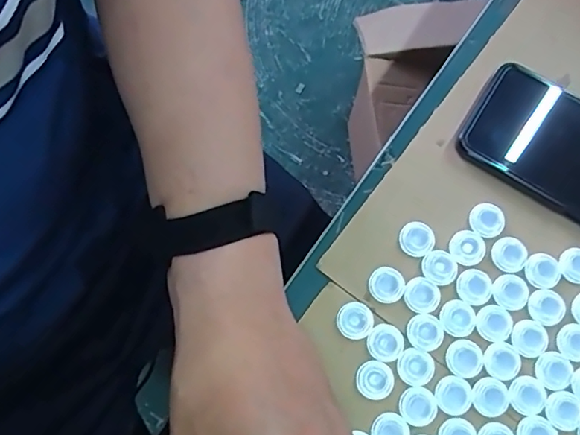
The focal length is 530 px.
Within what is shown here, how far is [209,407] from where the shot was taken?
26.8 centimetres

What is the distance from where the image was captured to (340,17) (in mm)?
1201

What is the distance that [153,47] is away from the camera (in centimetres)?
28.5

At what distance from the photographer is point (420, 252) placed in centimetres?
34.3

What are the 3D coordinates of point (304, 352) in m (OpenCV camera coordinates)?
(0.008, 0.077, 0.300)

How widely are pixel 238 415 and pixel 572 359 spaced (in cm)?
21.3

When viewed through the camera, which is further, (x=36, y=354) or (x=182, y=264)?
(x=36, y=354)

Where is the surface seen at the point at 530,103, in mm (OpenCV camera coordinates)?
(163, -78, 357)

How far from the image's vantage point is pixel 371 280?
0.34m

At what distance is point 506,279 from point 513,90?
0.426 ft

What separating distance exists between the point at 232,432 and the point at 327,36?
42.68 inches

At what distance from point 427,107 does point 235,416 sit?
24.3 cm

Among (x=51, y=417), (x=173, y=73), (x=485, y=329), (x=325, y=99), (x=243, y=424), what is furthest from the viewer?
(x=325, y=99)

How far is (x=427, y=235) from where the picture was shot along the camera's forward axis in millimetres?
344

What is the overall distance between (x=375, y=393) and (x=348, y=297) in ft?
0.20

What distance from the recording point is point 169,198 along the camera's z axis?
0.29 metres

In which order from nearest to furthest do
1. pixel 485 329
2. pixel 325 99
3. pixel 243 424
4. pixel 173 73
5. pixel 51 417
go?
pixel 243 424 → pixel 173 73 → pixel 485 329 → pixel 51 417 → pixel 325 99

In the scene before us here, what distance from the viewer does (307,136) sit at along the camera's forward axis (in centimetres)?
114.5

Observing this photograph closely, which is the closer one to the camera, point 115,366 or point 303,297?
point 303,297

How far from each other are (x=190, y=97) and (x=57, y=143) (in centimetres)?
10.4

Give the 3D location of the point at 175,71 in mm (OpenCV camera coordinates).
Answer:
(-63, -79, 286)

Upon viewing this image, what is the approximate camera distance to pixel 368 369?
1.077 ft

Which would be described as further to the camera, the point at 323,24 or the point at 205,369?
the point at 323,24
